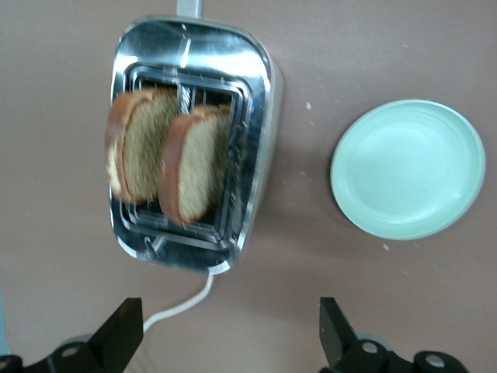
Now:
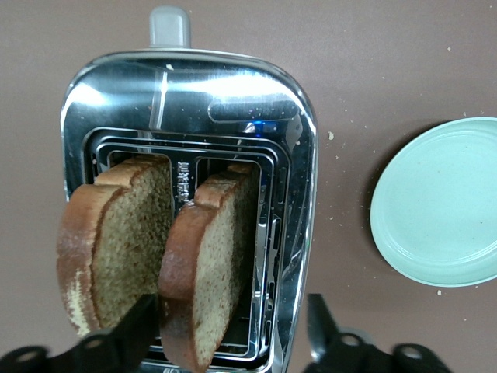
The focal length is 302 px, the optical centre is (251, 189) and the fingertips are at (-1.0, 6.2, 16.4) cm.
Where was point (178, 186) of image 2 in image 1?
[182, 106]
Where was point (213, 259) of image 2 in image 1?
[196, 149]
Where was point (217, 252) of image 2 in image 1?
[200, 147]
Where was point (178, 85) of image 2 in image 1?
[188, 40]
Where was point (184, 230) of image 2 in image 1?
[180, 122]
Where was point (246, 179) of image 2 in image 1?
[228, 114]
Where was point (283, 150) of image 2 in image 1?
[248, 88]
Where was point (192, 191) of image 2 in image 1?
[190, 110]
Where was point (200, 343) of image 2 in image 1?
[181, 199]
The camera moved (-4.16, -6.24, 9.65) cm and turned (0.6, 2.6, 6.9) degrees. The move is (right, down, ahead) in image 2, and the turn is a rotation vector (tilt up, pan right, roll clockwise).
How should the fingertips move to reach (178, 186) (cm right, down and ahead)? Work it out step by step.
Match in image 1: (182, 106)
Lens distortion: small
Corrected for the turn = (182, 106) rotated by (-0.6, -2.6, -6.9) degrees = (158, 118)
Shift in y = 118 − 186 = -68 px
Pixels from centre = 118 − 189 = -71 px
Depth = (focal length × move down − pixels from centre × move ahead) / shift = (302 × (-6.24) − (-71) × 9.65) / (-68) = (-1884.48 − (-685.15)) / (-68) = -1199.33 / (-68) = 17.6 cm
Right of the camera = (x − centre x) × depth / focal length = (178 − 251) × 17.6 / 302 = -4.3 cm
Down from the camera = (y − centre y) × depth / focal length = (186 − 189) × 17.6 / 302 = -0.2 cm
Offset = (right, down, depth) − fingertips = (-4.3, -0.2, 17.6) − (-1.0, 6.2, 16.4) = (-3.3, -6.4, 1.2) cm
Between the fingers? no
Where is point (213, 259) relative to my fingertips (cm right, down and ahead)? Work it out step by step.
Match in image 1: (196, 149)
Lens distortion: small
Corrected for the turn = (196, 149) rotated by (-0.6, -2.6, -6.9) degrees = (178, 160)
Shift in y = 160 − 259 = -99 px
Pixels from centre = 160 − 189 = -29 px
Depth = (focal length × move down − pixels from centre × move ahead) / shift = (302 × (-6.24) − (-29) × 9.65) / (-99) = (-1884.48 − (-279.85)) / (-99) = -1604.63 / (-99) = 16.2 cm
Right of the camera = (x − centre x) × depth / focal length = (213 − 251) × 16.2 / 302 = -2.0 cm
Down from the camera = (y − centre y) × depth / focal length = (259 − 189) × 16.2 / 302 = 3.8 cm
Offset = (right, down, depth) − fingertips = (-2.0, 3.8, 16.2) − (-1.0, 6.2, 16.4) = (-1.0, -2.4, -0.2) cm
Between the fingers? no
